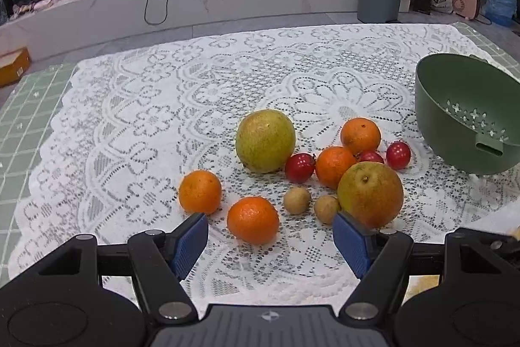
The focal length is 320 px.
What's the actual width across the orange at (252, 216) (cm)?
4.6 cm
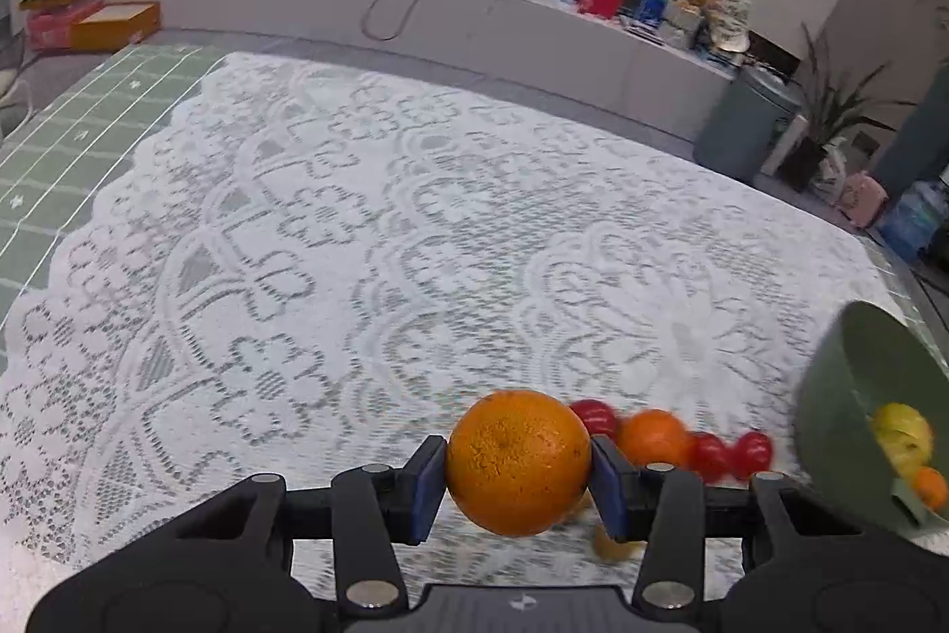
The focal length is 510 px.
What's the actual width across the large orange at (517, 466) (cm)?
4.0 cm
